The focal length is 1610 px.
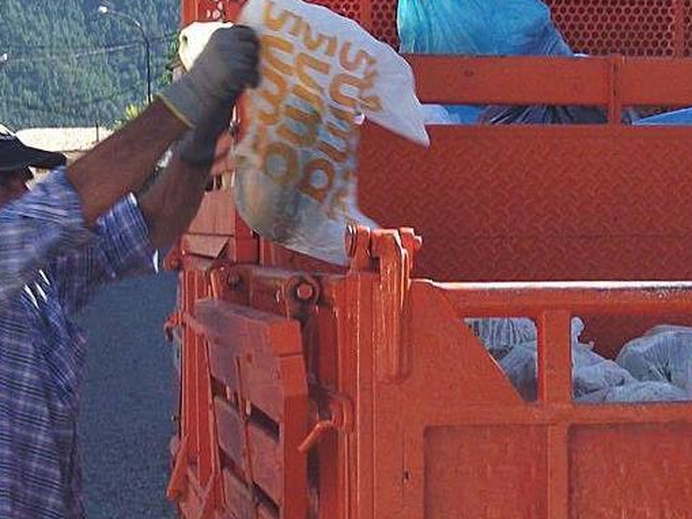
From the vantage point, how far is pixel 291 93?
3064mm

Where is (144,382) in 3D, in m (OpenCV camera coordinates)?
(-1.73, 1.06, 13.85)

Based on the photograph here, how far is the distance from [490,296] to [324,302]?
358mm

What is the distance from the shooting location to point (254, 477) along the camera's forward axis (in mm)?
3115

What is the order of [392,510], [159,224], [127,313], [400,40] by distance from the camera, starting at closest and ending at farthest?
[392,510] → [159,224] → [400,40] → [127,313]

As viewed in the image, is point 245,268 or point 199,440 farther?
point 199,440

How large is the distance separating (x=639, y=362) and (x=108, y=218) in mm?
1167

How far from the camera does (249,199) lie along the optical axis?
3.21 metres

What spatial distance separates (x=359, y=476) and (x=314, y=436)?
177 millimetres

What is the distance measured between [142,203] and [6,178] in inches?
10.0

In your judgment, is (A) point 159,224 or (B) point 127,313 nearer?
(A) point 159,224

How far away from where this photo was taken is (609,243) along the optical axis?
399 cm

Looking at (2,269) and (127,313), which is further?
(127,313)

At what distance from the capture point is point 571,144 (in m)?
3.90

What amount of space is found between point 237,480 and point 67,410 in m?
0.62

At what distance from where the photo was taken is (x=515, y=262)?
3.97 meters

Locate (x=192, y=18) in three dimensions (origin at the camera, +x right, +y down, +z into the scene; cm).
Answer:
(-44, -69, 460)

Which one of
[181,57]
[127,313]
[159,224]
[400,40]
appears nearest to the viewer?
[159,224]

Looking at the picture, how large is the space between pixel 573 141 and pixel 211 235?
927 mm

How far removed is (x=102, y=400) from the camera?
12.7 m

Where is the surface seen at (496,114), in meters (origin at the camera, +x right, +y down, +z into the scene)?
(0.42, -0.40, 4.44)

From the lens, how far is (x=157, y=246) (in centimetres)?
308

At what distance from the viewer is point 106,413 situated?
11.9m
